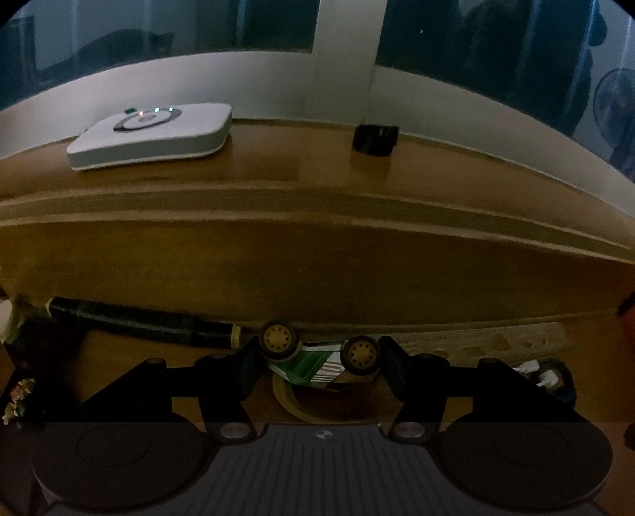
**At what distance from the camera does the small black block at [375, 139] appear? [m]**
Approx. 0.155 metres.

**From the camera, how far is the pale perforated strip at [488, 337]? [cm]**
Approx. 19.6 centimetres.

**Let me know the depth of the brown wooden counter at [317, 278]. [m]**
Approx. 0.151 metres.

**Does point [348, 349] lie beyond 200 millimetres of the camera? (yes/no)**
No.

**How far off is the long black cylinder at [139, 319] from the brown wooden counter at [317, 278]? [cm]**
Approx. 11.3 centimetres.

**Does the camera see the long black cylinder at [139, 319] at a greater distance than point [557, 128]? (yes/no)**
No.

